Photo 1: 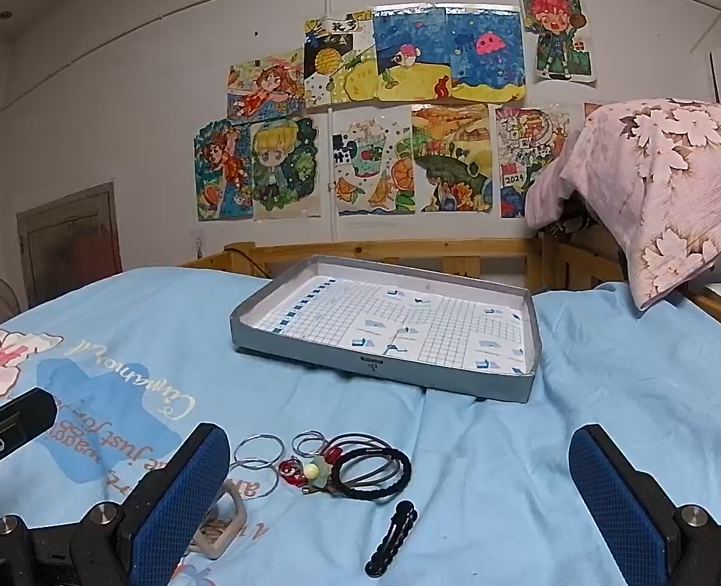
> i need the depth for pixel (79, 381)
The camera is separated from pixel (79, 381) by 353 millimeters.
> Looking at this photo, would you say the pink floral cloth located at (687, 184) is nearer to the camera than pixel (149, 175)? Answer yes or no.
yes
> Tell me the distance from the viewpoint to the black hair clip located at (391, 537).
From the viewpoint of this photo, the black hair clip located at (391, 537) is 214 millimeters away.
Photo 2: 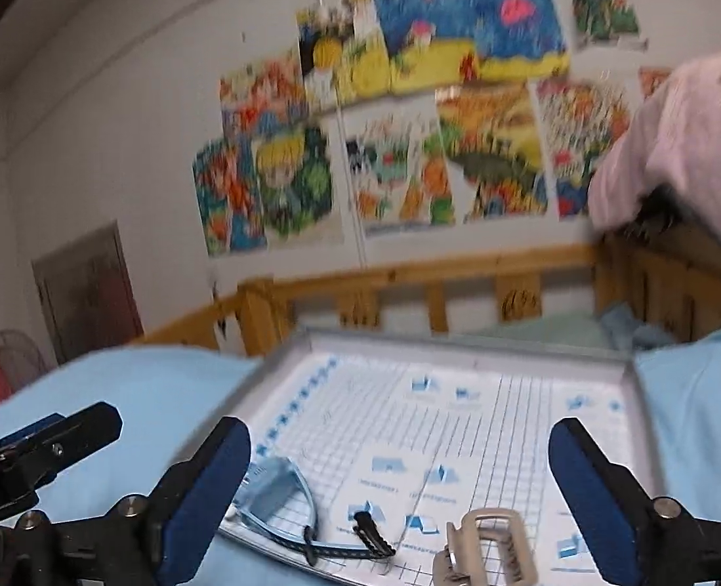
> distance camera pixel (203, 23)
Looking through the camera, pixel (203, 23) is about 1108 millimeters away.
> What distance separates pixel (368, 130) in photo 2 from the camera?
Relative to the camera, pixel (368, 130) in photo 2 sits at a depth of 1057 millimeters.
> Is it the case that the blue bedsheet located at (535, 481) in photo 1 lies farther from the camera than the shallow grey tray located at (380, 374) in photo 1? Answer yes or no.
no
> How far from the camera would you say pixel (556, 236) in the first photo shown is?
Judging by eye, pixel (556, 236) in the first photo shown is 1026 millimeters from the camera.
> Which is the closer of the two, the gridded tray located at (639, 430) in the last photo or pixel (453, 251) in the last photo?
Between the gridded tray located at (639, 430) in the last photo and pixel (453, 251) in the last photo, the one that comes first in depth is the gridded tray located at (639, 430) in the last photo.
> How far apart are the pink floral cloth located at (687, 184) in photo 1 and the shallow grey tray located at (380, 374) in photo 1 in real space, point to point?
Measured point to point, the pink floral cloth located at (687, 184) in photo 1 and the shallow grey tray located at (380, 374) in photo 1 are 516 millimeters apart.
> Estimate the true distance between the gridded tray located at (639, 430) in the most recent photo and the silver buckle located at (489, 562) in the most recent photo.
Measured in 3D, the distance from the gridded tray located at (639, 430) in the most recent photo to the silver buckle located at (489, 562) in the most recent photo is 169 millimeters.
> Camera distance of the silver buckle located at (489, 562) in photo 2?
In camera coordinates, the silver buckle located at (489, 562) in photo 2 has a depth of 180 millimeters.
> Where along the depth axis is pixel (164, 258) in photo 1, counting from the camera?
The distance between the lens and pixel (164, 258) in photo 1 is 1522 millimeters.
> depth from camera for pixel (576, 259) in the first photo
The image puts pixel (576, 259) in the first photo at a depth of 972 millimeters.
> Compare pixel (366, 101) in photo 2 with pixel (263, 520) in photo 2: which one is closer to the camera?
Of the two, pixel (366, 101) in photo 2 and pixel (263, 520) in photo 2, the one nearest the camera is pixel (263, 520) in photo 2.
